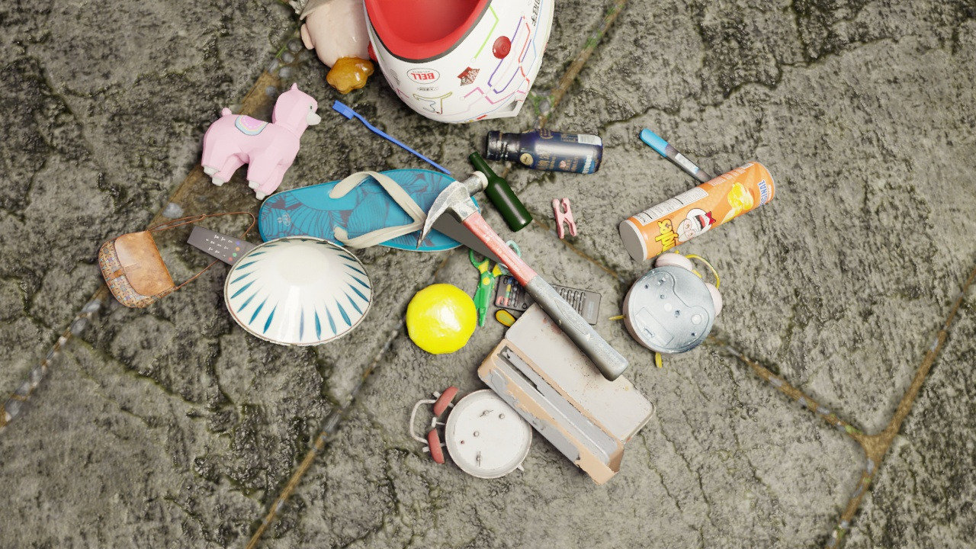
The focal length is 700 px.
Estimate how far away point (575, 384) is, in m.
0.84
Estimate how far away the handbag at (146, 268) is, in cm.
90.4
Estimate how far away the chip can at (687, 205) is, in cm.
96.9
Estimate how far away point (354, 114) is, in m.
0.95
